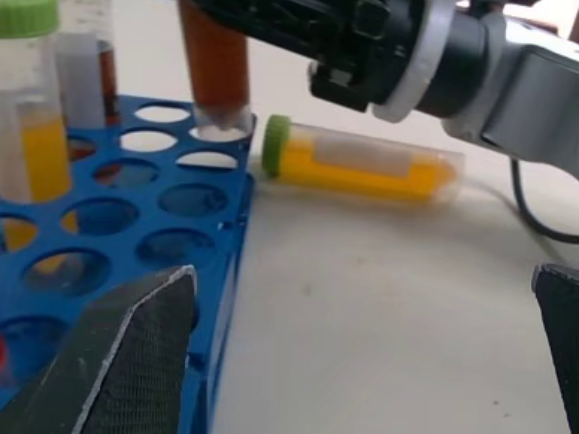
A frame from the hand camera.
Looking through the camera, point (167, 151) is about 27 cm away.
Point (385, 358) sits 23 cm from the camera.
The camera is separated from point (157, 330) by 8 cm.
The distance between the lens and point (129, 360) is 7 cm.
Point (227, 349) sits 23 cm from the camera.
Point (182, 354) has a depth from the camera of 9 cm.
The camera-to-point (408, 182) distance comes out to 34 cm.
